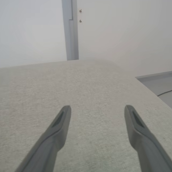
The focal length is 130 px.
The photo places the grey post at pixel 70,25 at a depth of 50.3 cm.
Ranking the spot at pixel 119,50 and the spot at pixel 90,168 by depth, the farther comes out as the spot at pixel 119,50.
Measured from the camera, the farther of the spot at pixel 37,78 and the spot at pixel 168,22 is the spot at pixel 168,22.
